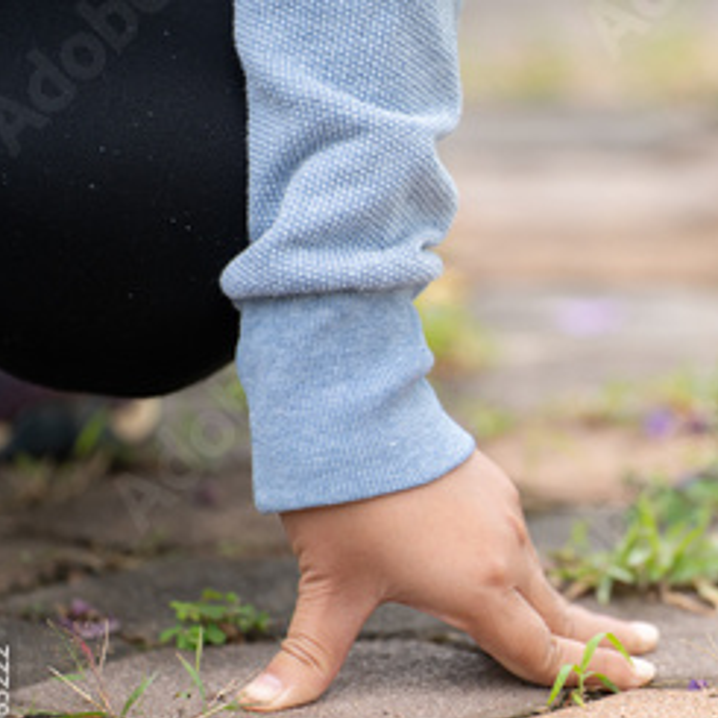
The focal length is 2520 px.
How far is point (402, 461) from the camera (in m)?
0.798
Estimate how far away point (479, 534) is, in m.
0.810
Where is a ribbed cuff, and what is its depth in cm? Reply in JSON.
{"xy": [341, 400], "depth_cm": 79.5}
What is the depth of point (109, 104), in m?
0.835
